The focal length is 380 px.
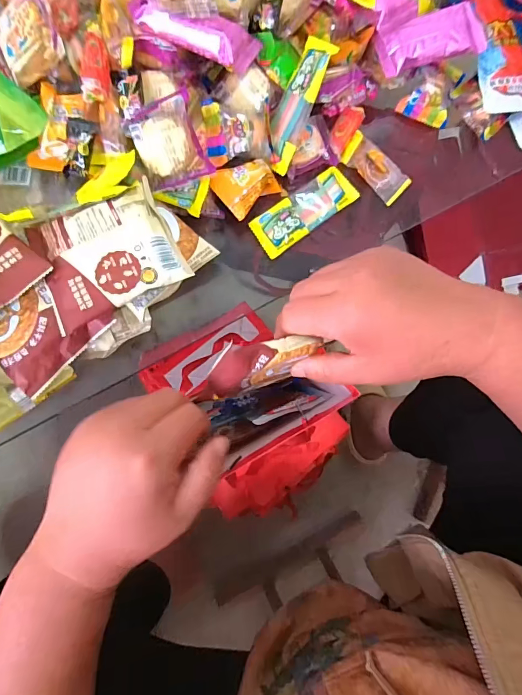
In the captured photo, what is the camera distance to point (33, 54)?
27.1cm

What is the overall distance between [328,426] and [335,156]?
0.382 m

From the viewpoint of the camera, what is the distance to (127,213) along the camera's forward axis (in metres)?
0.290

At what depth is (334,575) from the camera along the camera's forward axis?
69.8 cm

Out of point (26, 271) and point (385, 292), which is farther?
point (26, 271)

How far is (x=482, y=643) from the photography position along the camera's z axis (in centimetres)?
20.9

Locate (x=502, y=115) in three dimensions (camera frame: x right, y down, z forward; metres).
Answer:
(0.231, -0.221, 0.367)

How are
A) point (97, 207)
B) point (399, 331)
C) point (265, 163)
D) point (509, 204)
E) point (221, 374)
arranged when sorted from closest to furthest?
point (399, 331), point (221, 374), point (97, 207), point (265, 163), point (509, 204)

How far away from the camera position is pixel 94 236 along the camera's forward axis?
0.289 m

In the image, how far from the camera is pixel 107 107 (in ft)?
0.971

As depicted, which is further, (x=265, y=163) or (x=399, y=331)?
(x=265, y=163)

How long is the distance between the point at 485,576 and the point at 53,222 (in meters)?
0.393

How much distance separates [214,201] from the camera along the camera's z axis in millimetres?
335

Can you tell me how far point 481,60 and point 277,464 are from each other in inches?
20.62

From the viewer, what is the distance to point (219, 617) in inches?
28.35

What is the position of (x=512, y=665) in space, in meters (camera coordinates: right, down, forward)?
(0.128, 0.162, 0.196)

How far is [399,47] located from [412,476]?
2.432 ft

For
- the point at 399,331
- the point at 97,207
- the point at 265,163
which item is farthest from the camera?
the point at 265,163

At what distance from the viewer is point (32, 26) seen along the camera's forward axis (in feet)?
0.869

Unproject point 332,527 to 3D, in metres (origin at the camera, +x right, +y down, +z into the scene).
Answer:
(0.145, 0.364, 0.778)

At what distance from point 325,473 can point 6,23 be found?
0.784 m

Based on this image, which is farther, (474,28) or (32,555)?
(474,28)

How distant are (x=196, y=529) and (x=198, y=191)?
67.9 cm
